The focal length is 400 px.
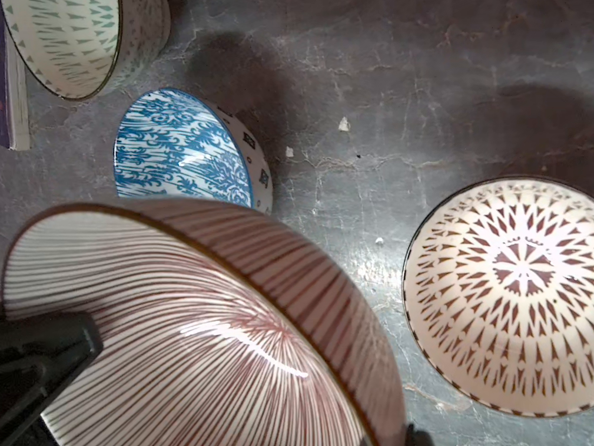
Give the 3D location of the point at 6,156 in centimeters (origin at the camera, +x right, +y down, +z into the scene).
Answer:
(-29.2, -6.4, 49.9)

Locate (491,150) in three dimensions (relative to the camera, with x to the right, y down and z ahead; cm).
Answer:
(11.1, -3.9, 20.9)

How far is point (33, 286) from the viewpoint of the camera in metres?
0.125

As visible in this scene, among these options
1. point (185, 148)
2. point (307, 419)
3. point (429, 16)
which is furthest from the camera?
point (185, 148)

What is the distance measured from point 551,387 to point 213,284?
0.168 meters

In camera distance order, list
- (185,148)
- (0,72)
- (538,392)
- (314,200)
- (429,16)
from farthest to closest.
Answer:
1. (0,72)
2. (185,148)
3. (314,200)
4. (429,16)
5. (538,392)

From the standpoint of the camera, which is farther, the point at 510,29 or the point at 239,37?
the point at 239,37

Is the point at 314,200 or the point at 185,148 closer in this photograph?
the point at 314,200

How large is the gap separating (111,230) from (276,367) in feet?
0.234

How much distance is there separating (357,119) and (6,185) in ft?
1.408

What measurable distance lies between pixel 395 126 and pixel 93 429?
7.71 inches

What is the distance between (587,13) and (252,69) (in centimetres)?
20.9

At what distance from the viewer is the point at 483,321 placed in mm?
214

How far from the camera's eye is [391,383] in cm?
8.5

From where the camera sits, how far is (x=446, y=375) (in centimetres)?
19.6

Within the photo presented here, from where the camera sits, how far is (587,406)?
15.7 cm

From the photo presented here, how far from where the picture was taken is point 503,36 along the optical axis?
0.634ft

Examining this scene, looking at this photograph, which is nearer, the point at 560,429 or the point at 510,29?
the point at 510,29

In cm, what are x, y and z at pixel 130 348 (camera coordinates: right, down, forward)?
(-5.2, 3.9, 14.7)

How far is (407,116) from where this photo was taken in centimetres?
23.4

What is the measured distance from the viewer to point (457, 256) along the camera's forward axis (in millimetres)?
213

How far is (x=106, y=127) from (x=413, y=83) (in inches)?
11.18

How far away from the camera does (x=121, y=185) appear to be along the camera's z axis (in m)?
0.310
